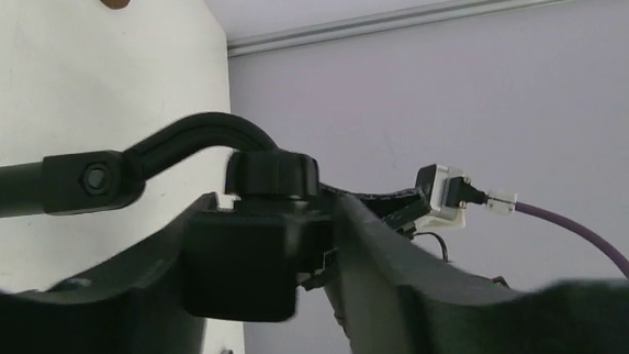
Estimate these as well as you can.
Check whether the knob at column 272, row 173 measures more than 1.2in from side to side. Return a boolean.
False
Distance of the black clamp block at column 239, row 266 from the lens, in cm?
Somewhere near 9.5cm.
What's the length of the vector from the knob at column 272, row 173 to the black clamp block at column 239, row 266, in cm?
Roughly 2.7cm.
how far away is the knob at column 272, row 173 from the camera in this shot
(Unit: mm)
112mm.
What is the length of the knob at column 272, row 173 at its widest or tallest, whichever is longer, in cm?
2.6cm.
